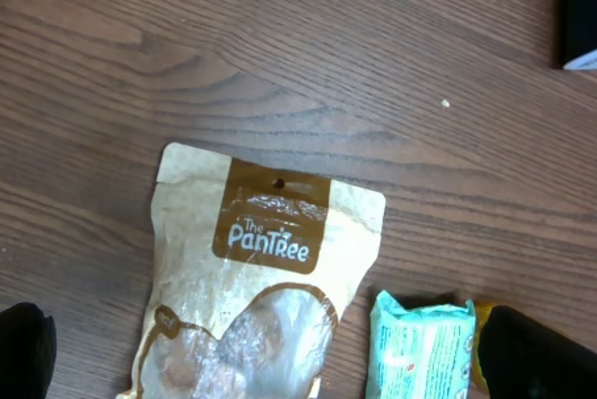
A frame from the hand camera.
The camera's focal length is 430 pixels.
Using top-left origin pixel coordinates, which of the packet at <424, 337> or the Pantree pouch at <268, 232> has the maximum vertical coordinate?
The packet.
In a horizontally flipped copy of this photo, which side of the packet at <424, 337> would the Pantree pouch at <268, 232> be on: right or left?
Right.
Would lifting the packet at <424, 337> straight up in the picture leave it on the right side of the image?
Yes.
